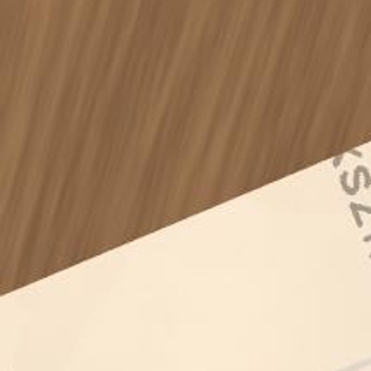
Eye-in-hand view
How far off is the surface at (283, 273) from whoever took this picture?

Around 148 mm.

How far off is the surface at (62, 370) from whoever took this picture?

Around 151 mm.

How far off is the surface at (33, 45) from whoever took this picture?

Around 149 mm.

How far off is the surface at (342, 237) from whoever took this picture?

Around 148 mm.

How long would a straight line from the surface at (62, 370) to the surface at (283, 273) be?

About 53 mm, straight-line.

